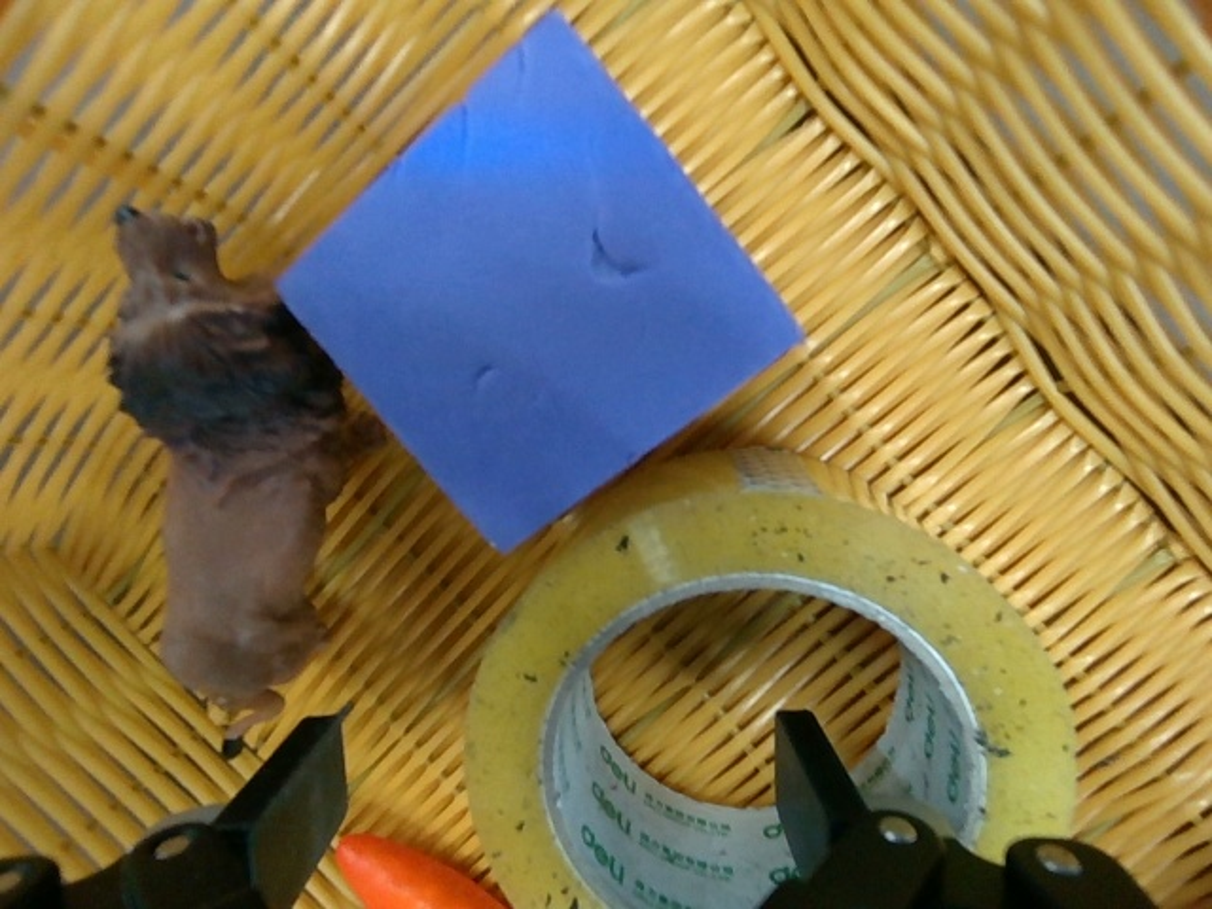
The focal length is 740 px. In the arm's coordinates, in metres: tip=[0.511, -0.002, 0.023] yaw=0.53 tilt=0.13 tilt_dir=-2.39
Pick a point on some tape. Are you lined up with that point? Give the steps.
Tape: at (578, 828)
Going straight down, the gripper lands at: (562, 724)
Error right in the picture: about 0.006 m
Error up in the picture: about -0.013 m
Picture right, in the arm's axes = (cos(yaw), sin(yaw)) = (cos(0.53), sin(0.53)) = (0.863, 0.506)
Picture up, in the arm's axes = (-sin(yaw), cos(yaw)) = (-0.506, 0.863)
Move = error right * picture right + error up * picture up = 0.006 * (0.863, 0.506) + (-0.013) * (-0.506, 0.863) = (0.012, -0.008) m
Goal = tip + move = (0.511, -0.002) + (0.012, -0.008) = (0.523, -0.010) m
Distance to move = sqrt(0.012^2 + (-0.008)^2) = 0.014 m
Lined up (within 0.02 m)? 0.014 < 0.02, so yes
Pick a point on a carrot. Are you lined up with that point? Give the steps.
Carrot: at (392, 875)
Going straight down, the gripper lands at: (562, 724)
Error right in the picture: about -0.045 m
Error up in the picture: about -0.045 m
Picture right, in the arm's axes = (cos(yaw), sin(yaw)) = (cos(0.53), sin(0.53)) = (0.863, 0.506)
Picture up, in the arm's axes = (-sin(yaw), cos(yaw)) = (-0.506, 0.863)
Move = error right * picture right + error up * picture up = -0.045 * (0.863, 0.506) + (-0.045) * (-0.506, 0.863) = (-0.016, -0.062) m
Goal = tip + move = (0.511, -0.002) + (-0.016, -0.062) = (0.495, -0.064) m
Distance to move = sqrt((-0.016)^2 + (-0.062)^2) = 0.064 m
Lined up (within 0.02 m)? 0.064 >= 0.02, so no
